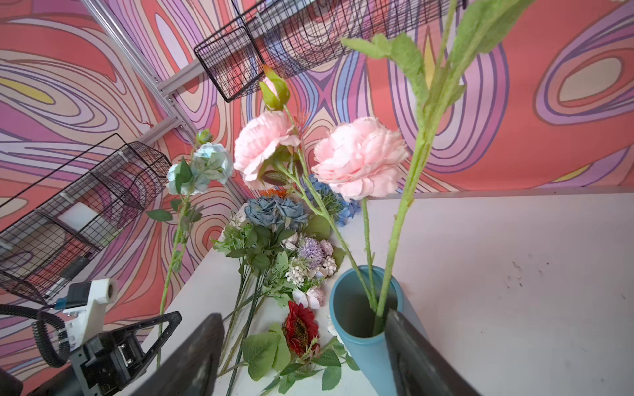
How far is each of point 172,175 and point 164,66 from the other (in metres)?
0.486

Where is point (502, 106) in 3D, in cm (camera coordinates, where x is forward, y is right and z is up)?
(39.4, 35.4, 15.2)

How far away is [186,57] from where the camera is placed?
61.7cm

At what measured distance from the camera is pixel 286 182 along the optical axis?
226mm

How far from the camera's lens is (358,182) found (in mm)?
177

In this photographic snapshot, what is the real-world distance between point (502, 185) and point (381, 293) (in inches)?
17.76

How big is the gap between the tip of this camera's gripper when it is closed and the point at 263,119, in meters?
0.168

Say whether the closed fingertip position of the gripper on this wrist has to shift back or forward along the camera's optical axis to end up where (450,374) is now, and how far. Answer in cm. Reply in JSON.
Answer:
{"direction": "back", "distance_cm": 3.2}

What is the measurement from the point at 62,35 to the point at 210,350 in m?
0.861

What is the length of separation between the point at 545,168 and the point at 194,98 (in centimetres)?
89.0

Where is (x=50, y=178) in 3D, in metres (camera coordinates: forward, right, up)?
(0.524, -0.600, 0.043)

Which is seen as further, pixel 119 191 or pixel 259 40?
pixel 119 191

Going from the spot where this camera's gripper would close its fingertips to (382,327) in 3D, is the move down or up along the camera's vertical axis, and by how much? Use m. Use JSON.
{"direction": "down", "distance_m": 0.082}

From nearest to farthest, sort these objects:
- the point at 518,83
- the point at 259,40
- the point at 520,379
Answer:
the point at 520,379 < the point at 518,83 < the point at 259,40

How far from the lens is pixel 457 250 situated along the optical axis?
41.8 cm

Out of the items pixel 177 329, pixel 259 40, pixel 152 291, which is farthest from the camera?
pixel 152 291

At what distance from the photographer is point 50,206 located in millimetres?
506

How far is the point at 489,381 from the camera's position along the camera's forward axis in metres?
0.285

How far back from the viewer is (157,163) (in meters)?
0.679

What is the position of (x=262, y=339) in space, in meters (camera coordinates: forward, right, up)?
(0.408, -0.077, -0.245)

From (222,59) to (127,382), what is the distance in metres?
0.599

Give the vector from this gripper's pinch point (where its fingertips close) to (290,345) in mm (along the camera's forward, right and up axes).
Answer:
(273, -21, -179)

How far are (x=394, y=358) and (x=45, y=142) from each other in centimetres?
80.2

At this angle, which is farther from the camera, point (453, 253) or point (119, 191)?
point (119, 191)

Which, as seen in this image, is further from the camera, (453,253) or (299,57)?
(299,57)

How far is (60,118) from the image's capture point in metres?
0.547

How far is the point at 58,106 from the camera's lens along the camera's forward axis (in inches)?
21.49
